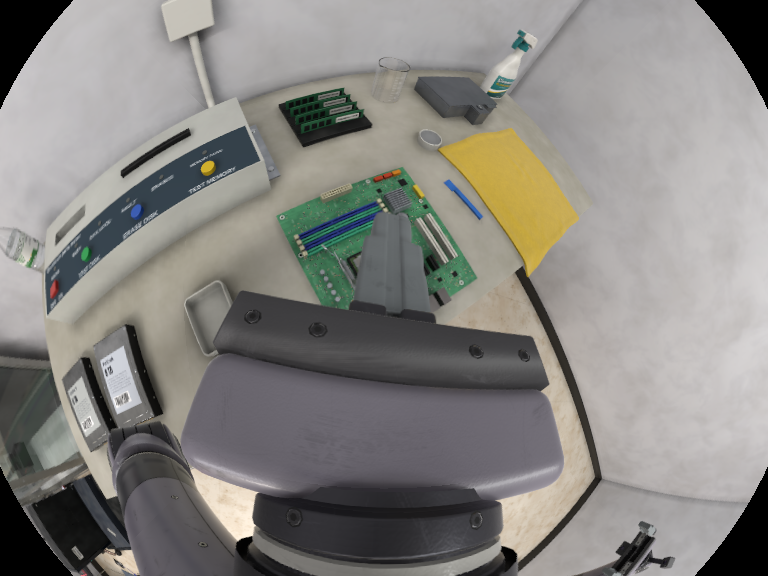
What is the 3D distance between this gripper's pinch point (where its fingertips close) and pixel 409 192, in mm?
310

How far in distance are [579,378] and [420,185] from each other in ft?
5.538

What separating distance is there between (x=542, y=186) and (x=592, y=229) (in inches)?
25.64

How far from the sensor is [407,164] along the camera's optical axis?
1.463 ft

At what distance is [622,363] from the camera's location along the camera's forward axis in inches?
36.81

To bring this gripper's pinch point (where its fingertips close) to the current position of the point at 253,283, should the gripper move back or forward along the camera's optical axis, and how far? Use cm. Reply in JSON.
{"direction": "forward", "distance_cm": 18.4}

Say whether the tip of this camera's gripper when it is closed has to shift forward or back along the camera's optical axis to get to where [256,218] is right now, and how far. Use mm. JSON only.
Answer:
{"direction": "forward", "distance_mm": 206}

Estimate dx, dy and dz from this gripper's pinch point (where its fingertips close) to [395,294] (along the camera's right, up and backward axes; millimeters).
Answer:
(1, -35, 58)

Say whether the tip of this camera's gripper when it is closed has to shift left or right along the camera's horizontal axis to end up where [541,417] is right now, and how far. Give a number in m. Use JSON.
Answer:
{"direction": "right", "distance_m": 0.039}

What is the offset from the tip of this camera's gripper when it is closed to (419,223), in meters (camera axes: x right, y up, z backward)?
(0.054, 0.071, -0.249)

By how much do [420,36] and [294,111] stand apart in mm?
426

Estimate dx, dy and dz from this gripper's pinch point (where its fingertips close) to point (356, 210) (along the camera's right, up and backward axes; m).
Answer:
(-0.046, 0.089, -0.235)

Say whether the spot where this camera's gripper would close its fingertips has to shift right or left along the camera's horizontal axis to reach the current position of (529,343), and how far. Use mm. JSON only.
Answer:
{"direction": "right", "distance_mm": 45}

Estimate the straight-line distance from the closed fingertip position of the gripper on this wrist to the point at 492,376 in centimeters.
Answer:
10.8

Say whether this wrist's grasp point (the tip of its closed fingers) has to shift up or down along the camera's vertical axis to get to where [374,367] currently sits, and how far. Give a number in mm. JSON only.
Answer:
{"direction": "down", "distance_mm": 51}

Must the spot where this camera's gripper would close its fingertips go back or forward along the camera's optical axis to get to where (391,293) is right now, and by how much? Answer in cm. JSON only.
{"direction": "back", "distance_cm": 5.8}

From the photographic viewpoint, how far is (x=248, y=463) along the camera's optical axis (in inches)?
1.36

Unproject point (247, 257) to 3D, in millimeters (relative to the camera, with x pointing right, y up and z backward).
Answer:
(-202, 45, -340)

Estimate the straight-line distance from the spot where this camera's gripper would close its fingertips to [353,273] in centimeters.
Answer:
22.3

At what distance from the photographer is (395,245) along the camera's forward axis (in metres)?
0.116
